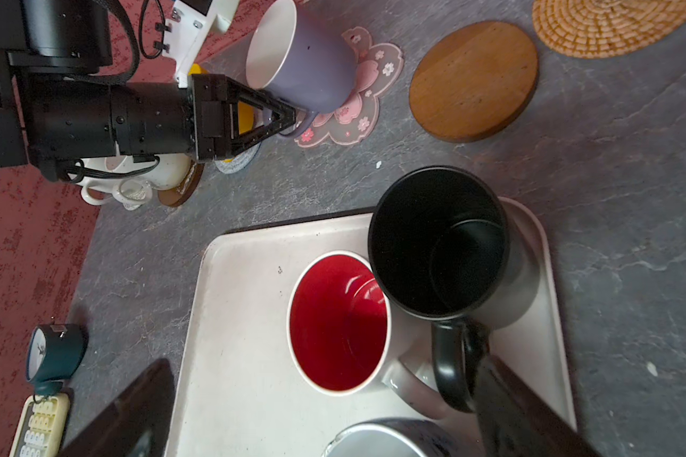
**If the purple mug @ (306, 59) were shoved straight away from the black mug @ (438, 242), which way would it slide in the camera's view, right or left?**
Left

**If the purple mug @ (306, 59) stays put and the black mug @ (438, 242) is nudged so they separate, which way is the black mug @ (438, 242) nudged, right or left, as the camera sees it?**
Right

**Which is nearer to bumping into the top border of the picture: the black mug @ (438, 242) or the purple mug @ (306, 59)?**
The purple mug

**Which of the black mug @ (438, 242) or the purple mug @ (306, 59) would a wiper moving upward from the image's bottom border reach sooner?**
The black mug

